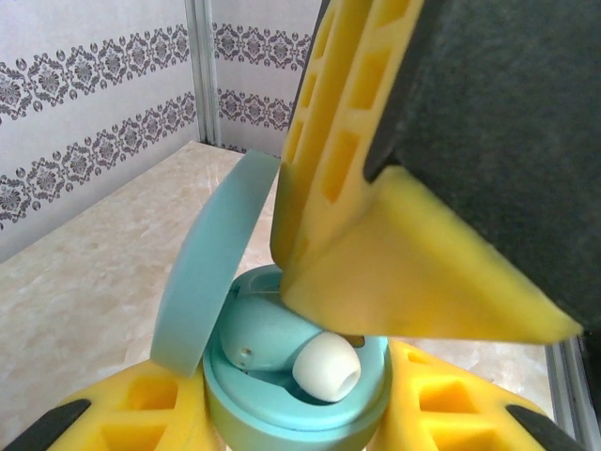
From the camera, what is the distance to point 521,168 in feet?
0.117

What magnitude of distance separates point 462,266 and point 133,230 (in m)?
0.608

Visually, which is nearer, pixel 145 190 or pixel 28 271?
pixel 28 271

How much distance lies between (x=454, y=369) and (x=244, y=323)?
0.139 ft

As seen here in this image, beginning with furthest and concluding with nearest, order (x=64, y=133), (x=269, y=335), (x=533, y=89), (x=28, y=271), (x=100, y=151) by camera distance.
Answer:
(x=100, y=151) → (x=64, y=133) → (x=28, y=271) → (x=269, y=335) → (x=533, y=89)

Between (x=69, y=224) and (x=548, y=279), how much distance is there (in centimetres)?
67.3

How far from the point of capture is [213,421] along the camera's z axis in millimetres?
67

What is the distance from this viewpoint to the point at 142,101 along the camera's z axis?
0.689 m

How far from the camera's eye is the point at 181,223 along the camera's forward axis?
1.977ft

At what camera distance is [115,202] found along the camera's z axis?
25.19 inches

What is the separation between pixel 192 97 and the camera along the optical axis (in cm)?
82.0

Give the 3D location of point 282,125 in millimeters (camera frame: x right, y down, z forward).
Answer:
(-26, -227, 813)

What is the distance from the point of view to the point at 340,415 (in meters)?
0.062

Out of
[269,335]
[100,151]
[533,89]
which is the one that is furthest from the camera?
[100,151]

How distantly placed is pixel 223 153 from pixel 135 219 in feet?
0.882

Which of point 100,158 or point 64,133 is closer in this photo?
point 64,133

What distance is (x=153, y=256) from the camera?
1.770 ft

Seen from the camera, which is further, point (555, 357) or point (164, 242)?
point (164, 242)

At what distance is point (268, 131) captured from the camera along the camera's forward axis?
83.7 centimetres

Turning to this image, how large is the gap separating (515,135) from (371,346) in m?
0.053

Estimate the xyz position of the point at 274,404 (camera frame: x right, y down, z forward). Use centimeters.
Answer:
(-0.3, 3.0, 6.2)

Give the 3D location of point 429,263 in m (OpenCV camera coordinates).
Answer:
(0.015, 0.004, 0.041)

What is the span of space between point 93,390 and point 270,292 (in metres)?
0.036
